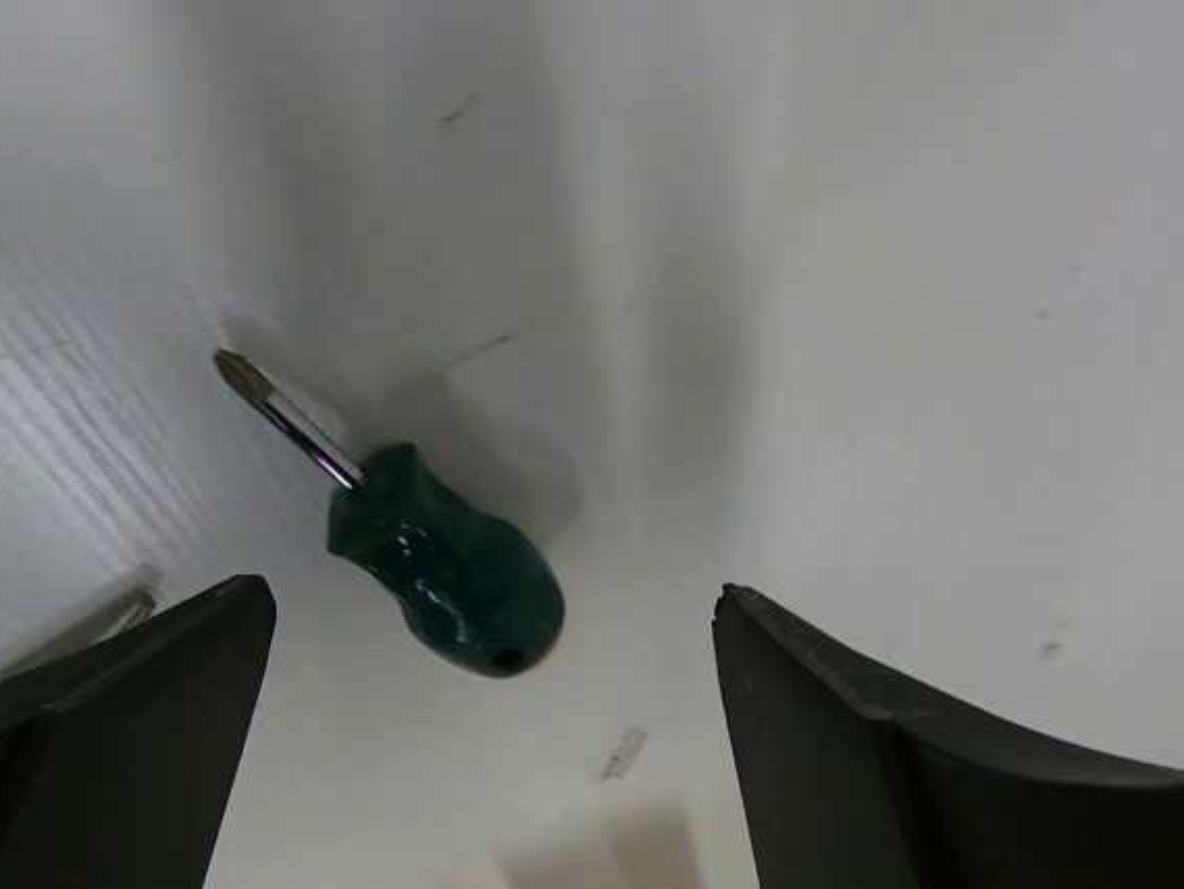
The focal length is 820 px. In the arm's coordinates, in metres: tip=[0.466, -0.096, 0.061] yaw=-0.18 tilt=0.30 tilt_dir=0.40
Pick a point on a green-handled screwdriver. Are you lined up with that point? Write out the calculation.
Green-handled screwdriver: at (479, 594)
Where the gripper would land: (448, 477)
Error right in the picture ~ 0.002 m
Error up in the picture ~ -0.019 m
Picture right, in the arm's axes = (cos(yaw), sin(yaw)) = (cos(-0.18), sin(-0.18)) = (0.984, -0.179)
Picture up, in the arm's axes = (-sin(yaw), cos(yaw)) = (0.179, 0.984)
Move = error right * picture right + error up * picture up = 0.002 * (0.984, -0.179) + (-0.019) * (0.179, 0.984) = (-0.001, -0.019) m
New position = tip + move = (0.466, -0.096) + (-0.001, -0.019) = (0.465, -0.115) m
Length of the move = sqrt((-0.001)**2 + (-0.019)**2) = 0.019 m
Lined up (within 0.02 m)? 0.019 < 0.02, so yes
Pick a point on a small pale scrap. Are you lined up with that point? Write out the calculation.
Small pale scrap: at (635, 738)
Where the gripper would land: (448, 477)
Error right in the picture ~ 0.059 m
Error up in the picture ~ -0.132 m
Picture right, in the arm's axes = (cos(yaw), sin(yaw)) = (cos(-0.18), sin(-0.18)) = (0.984, -0.179)
Picture up, in the arm's axes = (-sin(yaw), cos(yaw)) = (0.179, 0.984)
Move = error right * picture right + error up * picture up = 0.059 * (0.984, -0.179) + (-0.132) * (0.179, 0.984) = (0.034, -0.140) m
New position = tip + move = (0.466, -0.096) + (0.034, -0.140) = (0.500, -0.236) m
Length of the move = sqrt(0.034**2 + (-0.140)**2) = 0.144 m
Lined up (within 0.02 m)? 0.144 >= 0.02, so no
